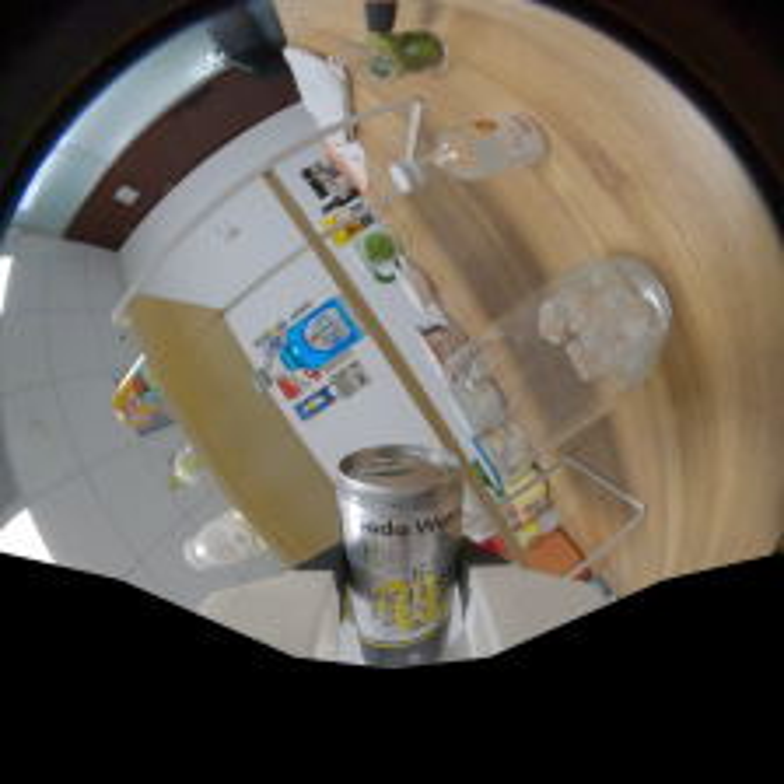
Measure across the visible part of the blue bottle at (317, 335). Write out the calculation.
Physical size ≈ 3.7 cm
Endpoints: (305, 317), (332, 358)
Apparent size = √((332 − 305)² + (358 − 317)²) = 49 px
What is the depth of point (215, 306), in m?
1.969
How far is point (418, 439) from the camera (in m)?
2.133
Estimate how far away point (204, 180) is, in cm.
180.2
